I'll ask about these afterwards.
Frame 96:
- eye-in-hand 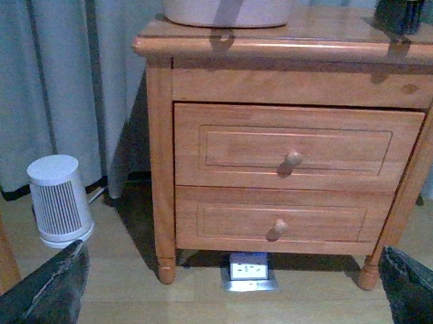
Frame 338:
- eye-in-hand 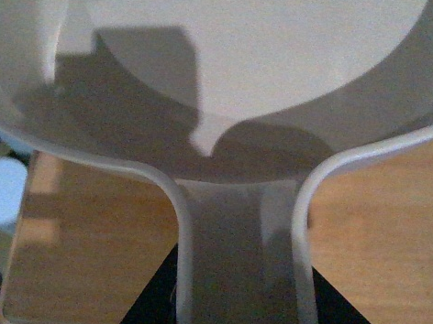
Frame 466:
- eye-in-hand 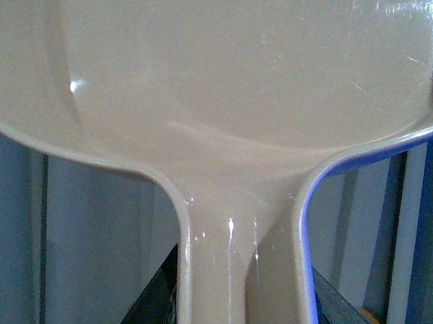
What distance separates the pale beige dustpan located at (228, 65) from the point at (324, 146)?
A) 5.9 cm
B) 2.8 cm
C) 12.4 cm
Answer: A
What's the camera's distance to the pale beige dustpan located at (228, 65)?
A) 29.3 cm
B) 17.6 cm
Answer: B
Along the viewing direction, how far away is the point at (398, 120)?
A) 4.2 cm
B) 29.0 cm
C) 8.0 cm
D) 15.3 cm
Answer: D
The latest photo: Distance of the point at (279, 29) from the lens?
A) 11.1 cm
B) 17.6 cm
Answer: B
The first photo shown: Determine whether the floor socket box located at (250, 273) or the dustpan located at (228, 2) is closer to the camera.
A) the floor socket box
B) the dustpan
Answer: B
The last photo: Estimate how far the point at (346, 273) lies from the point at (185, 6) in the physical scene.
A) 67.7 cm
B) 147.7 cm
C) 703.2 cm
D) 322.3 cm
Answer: A
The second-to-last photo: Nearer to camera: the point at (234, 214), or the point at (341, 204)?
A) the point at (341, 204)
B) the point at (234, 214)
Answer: B
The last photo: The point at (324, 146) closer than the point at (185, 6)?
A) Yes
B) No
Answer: A
